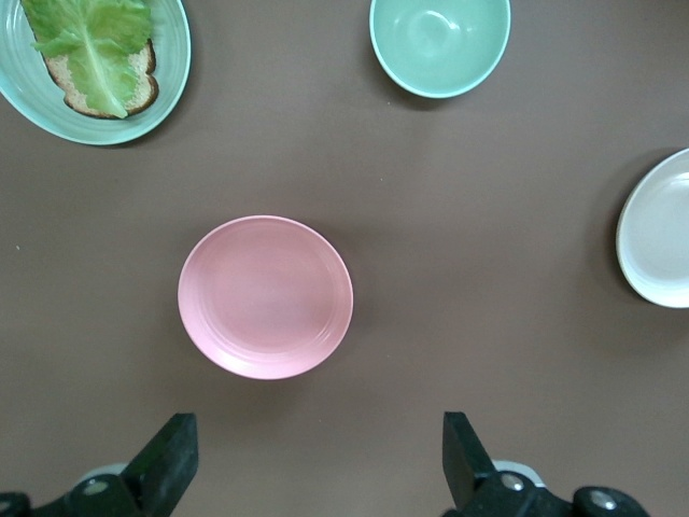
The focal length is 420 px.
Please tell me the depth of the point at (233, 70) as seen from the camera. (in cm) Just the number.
44

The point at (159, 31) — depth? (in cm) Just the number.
41

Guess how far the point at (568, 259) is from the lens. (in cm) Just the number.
51

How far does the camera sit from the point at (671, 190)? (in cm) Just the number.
49

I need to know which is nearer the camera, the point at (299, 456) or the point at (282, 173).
point at (282, 173)

